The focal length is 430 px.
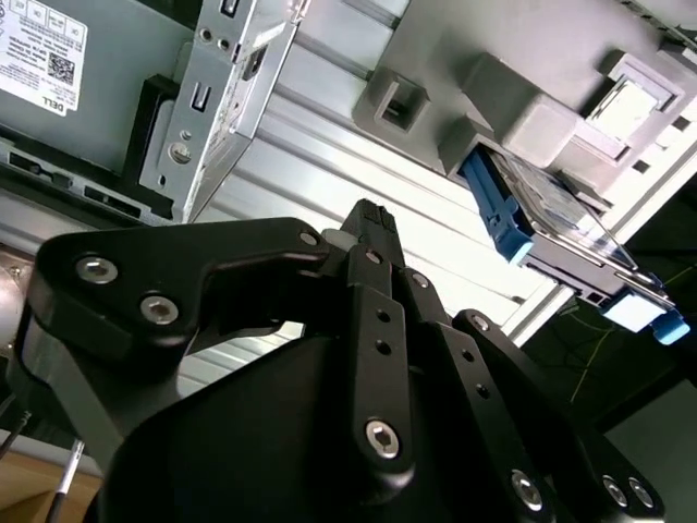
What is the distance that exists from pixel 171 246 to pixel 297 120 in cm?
27.9

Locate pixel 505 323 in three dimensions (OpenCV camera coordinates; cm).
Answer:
(16.6, 6.6, 44.9)

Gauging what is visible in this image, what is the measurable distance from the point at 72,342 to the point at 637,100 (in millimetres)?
368

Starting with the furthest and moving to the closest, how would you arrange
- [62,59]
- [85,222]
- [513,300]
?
[513,300] → [85,222] → [62,59]

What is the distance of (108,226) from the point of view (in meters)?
0.21

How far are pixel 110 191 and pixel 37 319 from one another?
0.483 ft

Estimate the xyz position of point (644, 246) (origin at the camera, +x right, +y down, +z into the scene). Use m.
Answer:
(0.896, -0.039, 1.285)

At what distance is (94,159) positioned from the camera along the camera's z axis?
0.20 m

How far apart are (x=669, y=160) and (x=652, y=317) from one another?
0.18m

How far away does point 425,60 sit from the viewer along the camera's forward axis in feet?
1.02

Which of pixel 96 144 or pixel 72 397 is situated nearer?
pixel 72 397

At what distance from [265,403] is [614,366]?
1854 millimetres

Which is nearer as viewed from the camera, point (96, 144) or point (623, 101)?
point (96, 144)

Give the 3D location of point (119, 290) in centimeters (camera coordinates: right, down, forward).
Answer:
(-3.8, 0.5, 7.1)

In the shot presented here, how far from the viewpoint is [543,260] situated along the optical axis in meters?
0.23

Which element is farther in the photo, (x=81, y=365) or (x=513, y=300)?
(x=513, y=300)

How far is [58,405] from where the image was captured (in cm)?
7.8

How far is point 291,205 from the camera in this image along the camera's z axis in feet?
1.26

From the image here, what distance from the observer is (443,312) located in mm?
119

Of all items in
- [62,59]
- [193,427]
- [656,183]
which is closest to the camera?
[193,427]

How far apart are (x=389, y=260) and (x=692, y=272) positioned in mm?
1621

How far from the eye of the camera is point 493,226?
23.9cm

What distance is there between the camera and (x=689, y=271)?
133.7 cm
